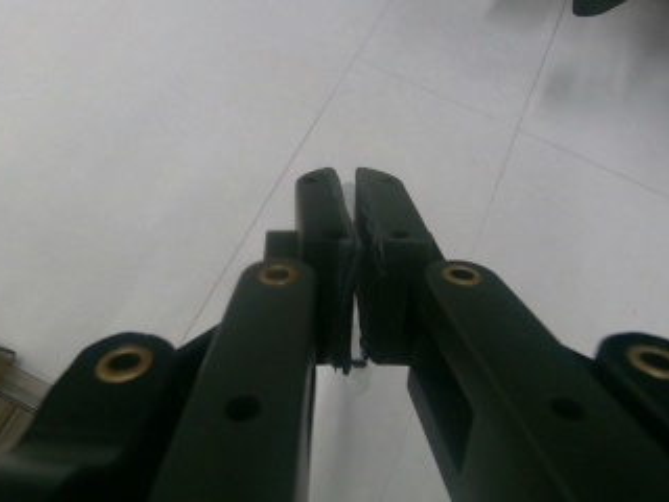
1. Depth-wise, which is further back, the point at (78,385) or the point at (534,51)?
The point at (534,51) is the farther one.
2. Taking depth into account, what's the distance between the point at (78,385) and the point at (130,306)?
They're about 12.8 cm apart.
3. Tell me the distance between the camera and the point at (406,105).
Its depth is about 23.1 cm.
